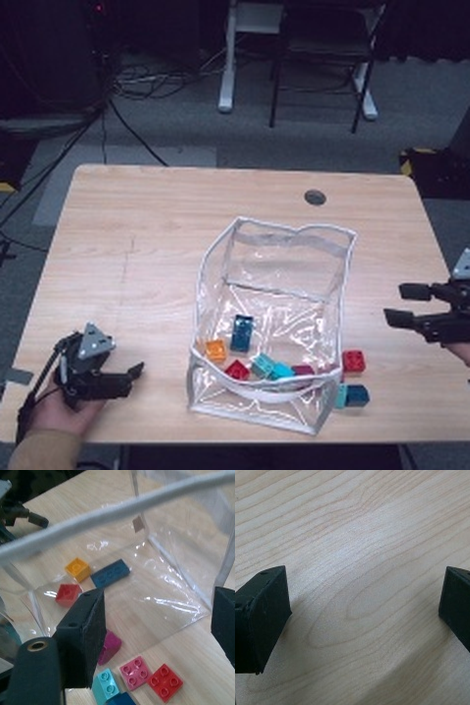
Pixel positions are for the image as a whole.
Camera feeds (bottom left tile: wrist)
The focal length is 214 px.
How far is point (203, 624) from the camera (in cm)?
30.0
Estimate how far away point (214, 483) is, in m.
0.142
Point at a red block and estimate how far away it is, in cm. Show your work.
Location: (164, 680)
Edge pixels: (155, 691), (174, 673)
Span in pixels = sqrt((174 - 155)^2 + (691 - 673)^2) = 26 px
Actual span: about 3.0 cm
Distance = focal length * actual span / span in pixels = 214 * 3.0 / 26 = 24.7 cm
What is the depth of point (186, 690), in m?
0.256
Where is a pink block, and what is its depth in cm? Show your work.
Location: (135, 672)
Edge pixels: (123, 679), (147, 667)
Span in pixels = sqrt((147 - 123)^2 + (679 - 667)^2) = 27 px
Actual span: about 3.3 cm
Distance = focal length * actual span / span in pixels = 214 * 3.3 / 27 = 26.2 cm
